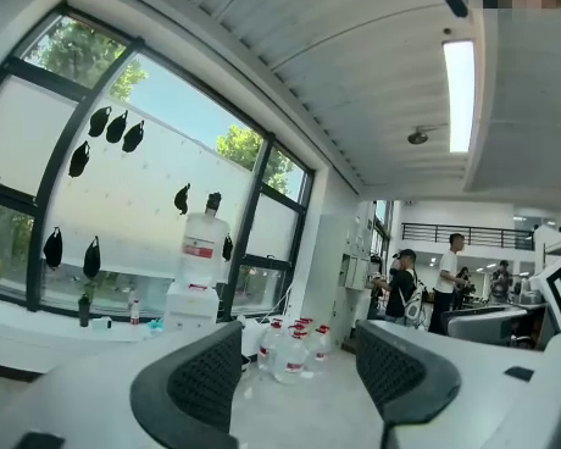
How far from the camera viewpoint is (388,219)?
7.138 metres

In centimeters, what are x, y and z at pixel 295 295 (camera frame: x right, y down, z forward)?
(19.5, 95.5, 234.5)

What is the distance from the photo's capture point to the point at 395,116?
1660mm

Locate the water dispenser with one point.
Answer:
[198,281]

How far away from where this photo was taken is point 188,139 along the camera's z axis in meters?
1.551

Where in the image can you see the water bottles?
[289, 353]

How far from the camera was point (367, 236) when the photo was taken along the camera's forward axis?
2.687m

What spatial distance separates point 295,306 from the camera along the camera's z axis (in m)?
2.259

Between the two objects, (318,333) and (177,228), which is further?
(318,333)

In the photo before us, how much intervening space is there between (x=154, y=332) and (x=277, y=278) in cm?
163.8

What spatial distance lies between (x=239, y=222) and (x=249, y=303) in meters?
0.990

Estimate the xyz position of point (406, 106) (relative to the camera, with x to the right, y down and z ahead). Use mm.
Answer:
(1260, -1244, 1476)

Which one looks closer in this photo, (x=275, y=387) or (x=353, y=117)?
(x=275, y=387)

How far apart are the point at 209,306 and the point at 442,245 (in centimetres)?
884.6

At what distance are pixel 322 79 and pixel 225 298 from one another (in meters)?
2.418

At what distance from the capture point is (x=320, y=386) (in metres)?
1.364

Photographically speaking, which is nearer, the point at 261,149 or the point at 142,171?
the point at 142,171

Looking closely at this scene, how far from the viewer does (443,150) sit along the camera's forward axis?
1.796 metres

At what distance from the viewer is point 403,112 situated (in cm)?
156.9
